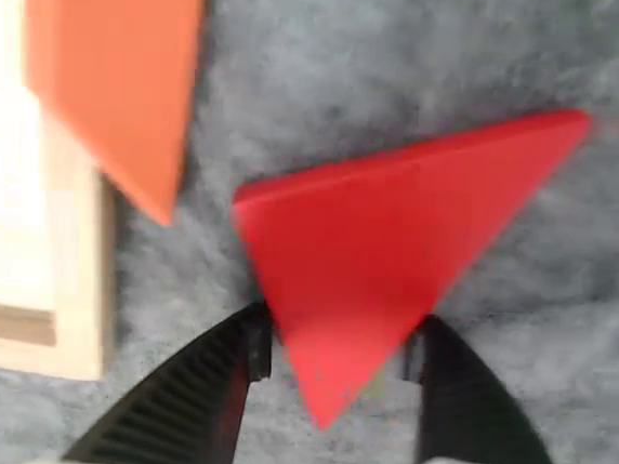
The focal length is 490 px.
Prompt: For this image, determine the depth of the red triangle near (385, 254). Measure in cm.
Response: approximately 10.6 centimeters

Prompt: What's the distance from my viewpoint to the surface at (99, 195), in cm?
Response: approximately 10.1 centimeters

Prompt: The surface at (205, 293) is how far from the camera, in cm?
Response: approximately 11.9 centimeters

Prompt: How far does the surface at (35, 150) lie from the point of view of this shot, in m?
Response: approximately 0.099 meters

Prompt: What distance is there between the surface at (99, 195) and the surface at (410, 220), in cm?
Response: approximately 6.5 centimeters

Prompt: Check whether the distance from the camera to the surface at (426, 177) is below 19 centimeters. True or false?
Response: true

